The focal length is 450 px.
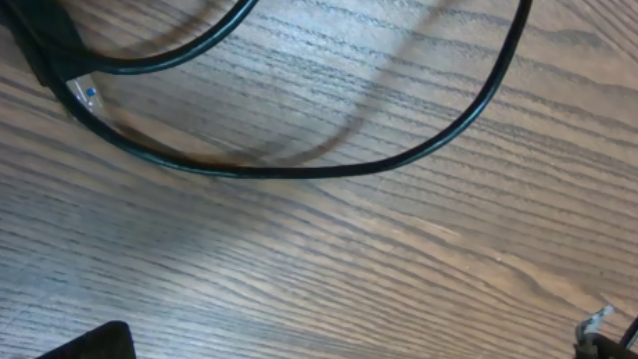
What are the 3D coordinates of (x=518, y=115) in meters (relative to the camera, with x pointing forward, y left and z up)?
(0.214, -0.098, 0.031)

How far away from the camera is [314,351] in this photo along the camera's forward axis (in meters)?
0.22

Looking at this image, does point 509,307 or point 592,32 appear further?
point 509,307

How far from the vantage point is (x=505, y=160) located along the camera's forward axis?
0.721 ft

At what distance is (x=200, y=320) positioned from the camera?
203 mm

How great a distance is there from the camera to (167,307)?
19.7 centimetres

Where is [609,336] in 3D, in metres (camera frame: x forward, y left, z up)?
(0.285, -0.197, -0.106)

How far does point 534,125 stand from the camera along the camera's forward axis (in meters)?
0.22

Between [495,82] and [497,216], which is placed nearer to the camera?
[495,82]

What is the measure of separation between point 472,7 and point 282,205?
0.391 ft

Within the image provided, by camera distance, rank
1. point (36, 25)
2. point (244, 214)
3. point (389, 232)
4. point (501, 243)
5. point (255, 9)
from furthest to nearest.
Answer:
point (501, 243) → point (389, 232) → point (244, 214) → point (255, 9) → point (36, 25)

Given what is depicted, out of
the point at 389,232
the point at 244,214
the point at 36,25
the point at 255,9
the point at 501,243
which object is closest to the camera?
the point at 36,25

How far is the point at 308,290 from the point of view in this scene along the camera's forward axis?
213 mm

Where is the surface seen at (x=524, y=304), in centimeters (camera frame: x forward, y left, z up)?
(25.4, -12.2, -7.4)

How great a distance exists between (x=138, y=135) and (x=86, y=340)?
0.10 meters

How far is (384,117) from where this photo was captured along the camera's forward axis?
7.73 inches

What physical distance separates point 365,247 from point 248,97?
8.8 centimetres

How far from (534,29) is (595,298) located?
0.18 m

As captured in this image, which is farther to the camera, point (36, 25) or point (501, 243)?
point (501, 243)

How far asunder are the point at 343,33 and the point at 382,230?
91 mm

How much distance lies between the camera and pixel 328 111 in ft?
0.62

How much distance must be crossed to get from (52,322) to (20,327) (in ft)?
0.04

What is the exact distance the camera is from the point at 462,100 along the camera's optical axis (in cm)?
20.4
